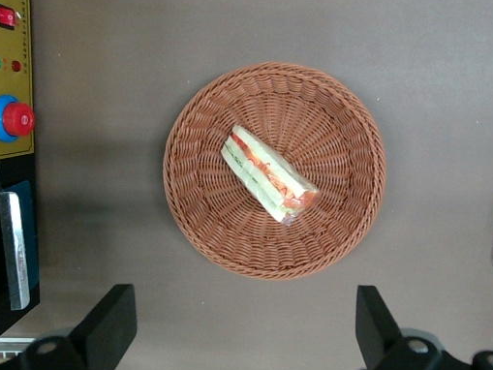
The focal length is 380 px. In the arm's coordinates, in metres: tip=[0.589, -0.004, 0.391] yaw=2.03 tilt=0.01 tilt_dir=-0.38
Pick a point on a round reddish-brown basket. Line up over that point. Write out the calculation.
Round reddish-brown basket: at (294, 107)
Spot straight below the gripper: (267, 172)
Gap right in the picture: about 0.037 m
Gap up in the picture: about 0.077 m
Picture right, in the arm's axes = (cos(yaw), sin(yaw)) = (cos(2.03), sin(2.03)) = (-0.443, 0.896)
Picture up, in the arm's axes = (-sin(yaw), cos(yaw)) = (-0.896, -0.443)
Move = gap right * picture right + gap up * picture up = 0.037 * (-0.443, 0.896) + 0.077 * (-0.896, -0.443) = (-0.085, -0.001) m
New position = tip + move = (0.589, -0.004) + (-0.085, -0.001) = (0.504, -0.005) m
Distance to move = sqrt((-0.085)^2 + (-0.001)^2) = 0.085 m
Lined up before moving (within 0.02 m)? 0.085 >= 0.02, so no
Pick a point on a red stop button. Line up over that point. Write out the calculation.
Red stop button: at (18, 117)
Spot straight below the gripper: (267, 172)
Gap right in the picture: about -0.299 m
Gap up in the picture: about 0.067 m
Picture right, in the arm's axes = (cos(yaw), sin(yaw)) = (cos(2.03), sin(2.03)) = (-0.443, 0.896)
Picture up, in the arm's axes = (-sin(yaw), cos(yaw)) = (-0.896, -0.443)
Move = gap right * picture right + gap up * picture up = -0.299 * (-0.443, 0.896) + 0.067 * (-0.896, -0.443) = (0.072, -0.298) m
New position = tip + move = (0.589, -0.004) + (0.072, -0.298) = (0.661, -0.302) m
Distance to move = sqrt(0.072^2 + (-0.298)^2) = 0.307 m
Lined up before moving (within 0.02 m)? 0.307 >= 0.02, so no
